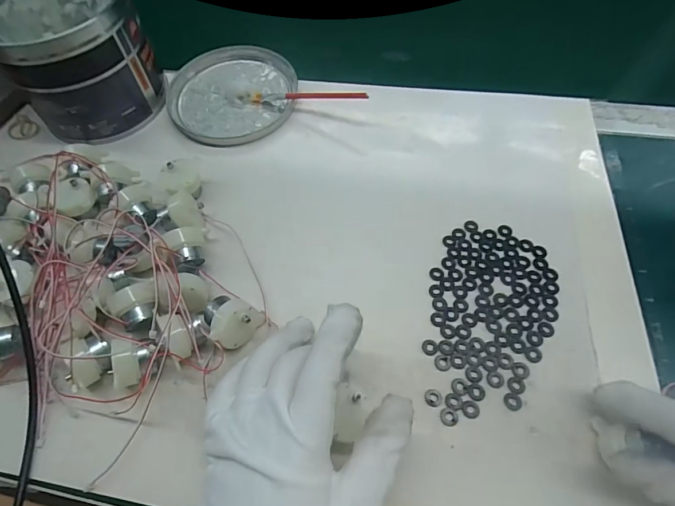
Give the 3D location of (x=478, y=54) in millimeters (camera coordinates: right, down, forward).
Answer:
(335, -476, 944)

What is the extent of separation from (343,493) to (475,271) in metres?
0.180

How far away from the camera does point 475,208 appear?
32.1 centimetres

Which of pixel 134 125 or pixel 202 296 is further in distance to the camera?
pixel 134 125

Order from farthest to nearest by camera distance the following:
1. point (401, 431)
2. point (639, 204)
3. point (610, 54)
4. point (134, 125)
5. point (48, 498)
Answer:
1. point (610, 54)
2. point (134, 125)
3. point (639, 204)
4. point (48, 498)
5. point (401, 431)

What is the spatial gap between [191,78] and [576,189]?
385 mm

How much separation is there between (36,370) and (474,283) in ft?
1.016

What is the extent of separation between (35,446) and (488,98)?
1.535 feet

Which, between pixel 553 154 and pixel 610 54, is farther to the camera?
pixel 610 54

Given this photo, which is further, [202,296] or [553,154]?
[553,154]

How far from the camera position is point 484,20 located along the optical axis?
0.898 metres

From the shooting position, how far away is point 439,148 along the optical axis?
0.352 meters

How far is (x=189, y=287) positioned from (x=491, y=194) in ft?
0.825

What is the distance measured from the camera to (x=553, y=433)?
0.240 meters

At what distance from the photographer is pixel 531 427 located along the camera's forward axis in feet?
0.792

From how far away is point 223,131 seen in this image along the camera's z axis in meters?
0.367

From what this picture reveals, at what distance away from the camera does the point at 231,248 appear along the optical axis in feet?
0.983

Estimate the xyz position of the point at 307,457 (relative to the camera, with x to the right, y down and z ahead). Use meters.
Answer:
(-0.015, 0.098, 0.182)

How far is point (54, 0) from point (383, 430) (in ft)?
1.548

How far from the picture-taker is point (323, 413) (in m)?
0.193

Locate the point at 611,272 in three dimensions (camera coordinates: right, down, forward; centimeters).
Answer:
(19.8, 1.4, 29.4)

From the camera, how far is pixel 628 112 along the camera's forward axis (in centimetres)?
36.8

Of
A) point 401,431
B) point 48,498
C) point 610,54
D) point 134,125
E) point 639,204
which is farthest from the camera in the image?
point 610,54
